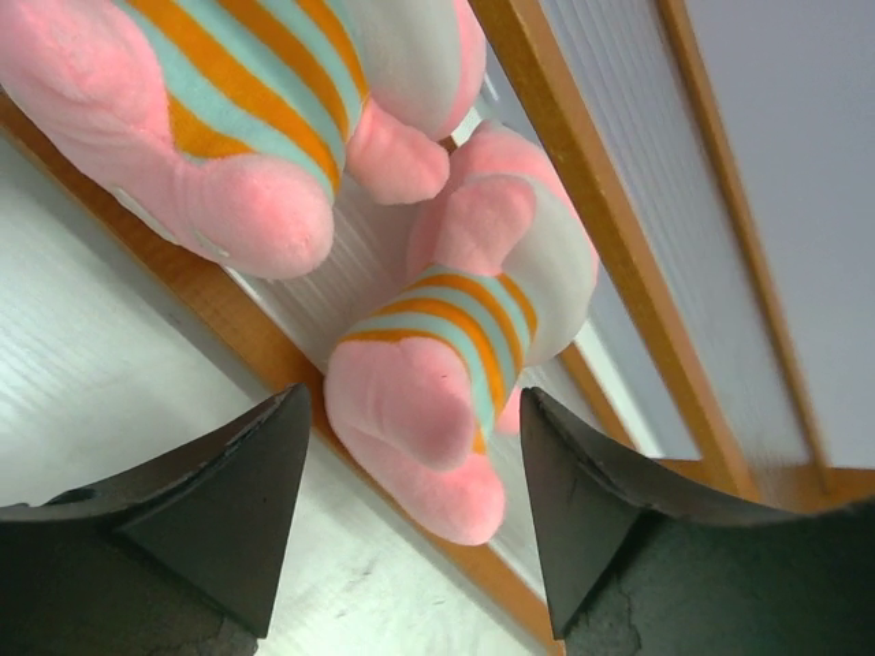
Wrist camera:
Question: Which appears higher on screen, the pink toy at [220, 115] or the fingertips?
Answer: The pink toy at [220, 115].

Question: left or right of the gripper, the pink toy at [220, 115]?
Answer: Left.

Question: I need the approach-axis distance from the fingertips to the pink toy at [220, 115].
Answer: 0.055 m.

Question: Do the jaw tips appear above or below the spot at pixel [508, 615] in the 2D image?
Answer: Above.

